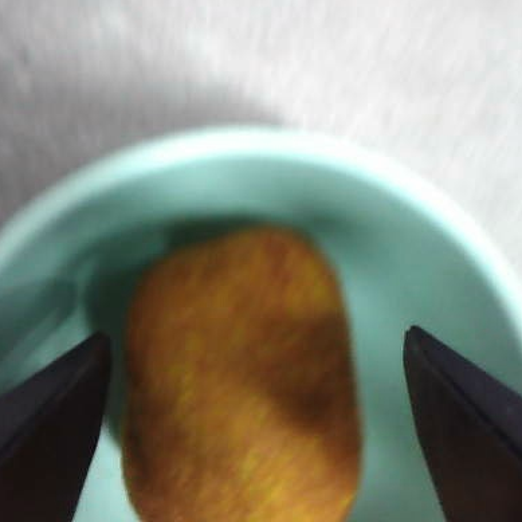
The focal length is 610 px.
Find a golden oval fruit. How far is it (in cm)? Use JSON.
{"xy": [243, 376], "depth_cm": 11.9}
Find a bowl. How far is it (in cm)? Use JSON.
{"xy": [451, 267], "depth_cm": 12.7}
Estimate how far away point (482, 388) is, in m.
0.095
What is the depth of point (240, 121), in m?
0.173
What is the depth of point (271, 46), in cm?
17.7
